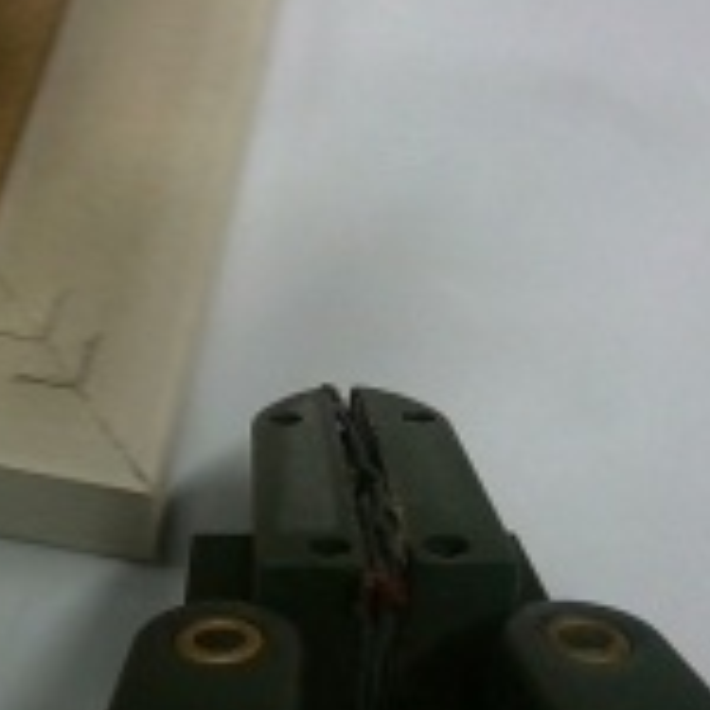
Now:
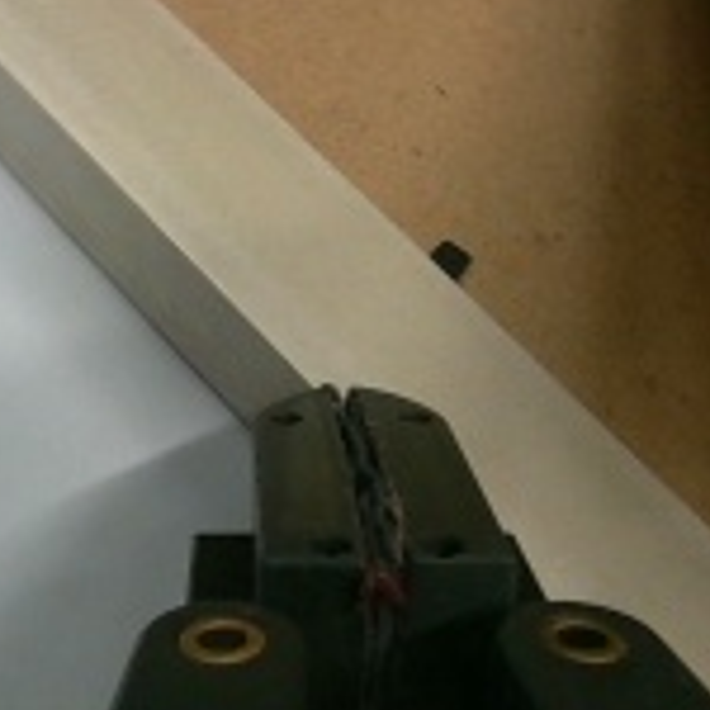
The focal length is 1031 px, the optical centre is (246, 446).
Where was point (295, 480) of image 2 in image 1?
on the gripper
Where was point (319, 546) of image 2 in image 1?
on the gripper
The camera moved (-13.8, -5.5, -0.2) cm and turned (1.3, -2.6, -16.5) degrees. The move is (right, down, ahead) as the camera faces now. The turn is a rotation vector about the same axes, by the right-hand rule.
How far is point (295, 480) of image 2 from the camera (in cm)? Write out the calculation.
In image 1: it moves with the camera, so can't triangulate
Depth ≈ 9.1 cm
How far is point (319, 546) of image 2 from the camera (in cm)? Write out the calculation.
In image 1: it moves with the camera, so can't triangulate
Depth ≈ 8.2 cm
